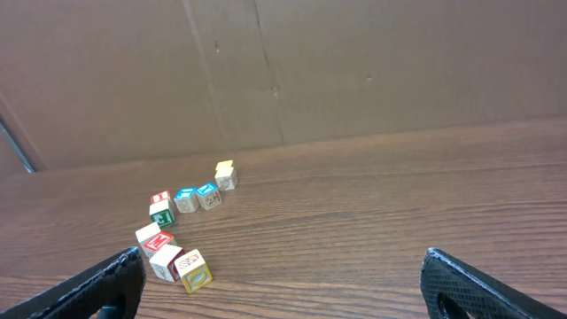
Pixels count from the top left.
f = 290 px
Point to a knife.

This photo doesn't show any knife.

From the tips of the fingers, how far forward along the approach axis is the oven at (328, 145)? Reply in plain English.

The camera can't see the oven from here.

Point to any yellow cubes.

(226, 170)

